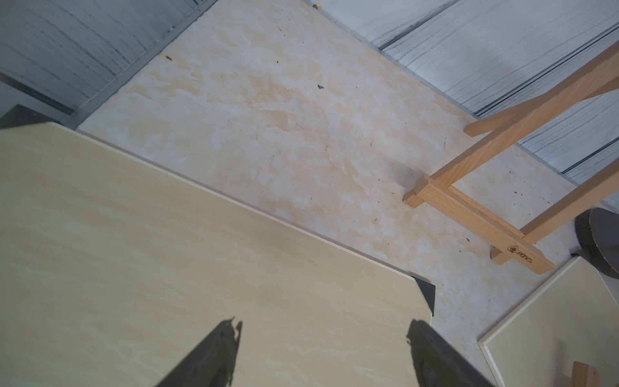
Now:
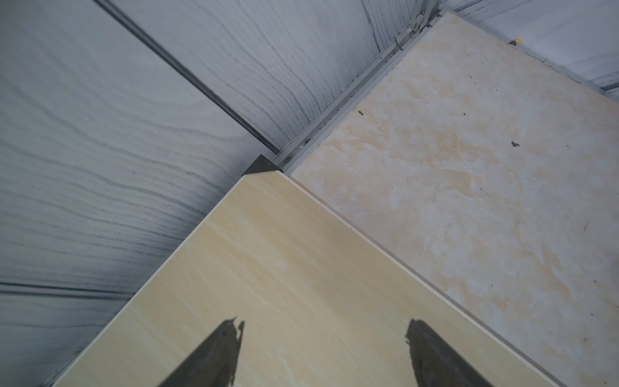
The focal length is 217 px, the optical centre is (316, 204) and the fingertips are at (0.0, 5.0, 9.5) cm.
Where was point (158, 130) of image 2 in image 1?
out of view
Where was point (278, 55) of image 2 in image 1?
out of view
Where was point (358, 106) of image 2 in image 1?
[164, 51]
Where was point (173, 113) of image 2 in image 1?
out of view
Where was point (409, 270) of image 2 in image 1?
[238, 202]
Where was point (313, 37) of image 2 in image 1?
out of view
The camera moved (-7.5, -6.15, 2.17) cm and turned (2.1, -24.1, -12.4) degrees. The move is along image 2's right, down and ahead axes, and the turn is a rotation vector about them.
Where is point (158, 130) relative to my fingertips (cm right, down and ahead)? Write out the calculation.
Same point in image 1: out of view, so can't triangulate
Estimated depth ≈ 17.0 cm
Right of the camera ≈ -12.5 cm
Down from the camera ≈ -5.5 cm
Offset = (right, down, depth) - fingertips = (-12.5, -5.5, 17.0) - (0.0, 5.0, 9.5) = (-12.5, -10.5, 7.5) cm
Between the fingers? no
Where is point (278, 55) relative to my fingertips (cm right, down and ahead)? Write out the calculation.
Same point in image 1: out of view, so can't triangulate
Estimated depth ≈ 21.1 cm
Right of the camera ≈ -3.8 cm
Down from the camera ≈ -13.6 cm
Offset = (right, down, depth) - fingertips = (-3.8, -13.6, 21.1) - (0.0, 5.0, 9.5) = (-3.8, -18.6, 11.6) cm
Between the fingers? no
